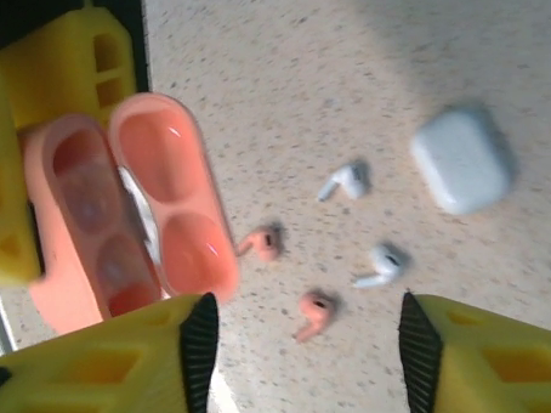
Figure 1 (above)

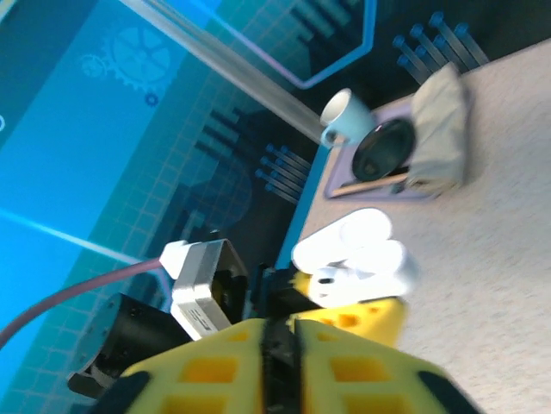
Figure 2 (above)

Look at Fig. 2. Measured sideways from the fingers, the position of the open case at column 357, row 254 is 0.044m to the right.
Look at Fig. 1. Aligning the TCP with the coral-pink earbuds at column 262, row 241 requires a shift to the left.
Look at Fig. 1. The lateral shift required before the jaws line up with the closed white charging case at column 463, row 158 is 0.092m to the right.
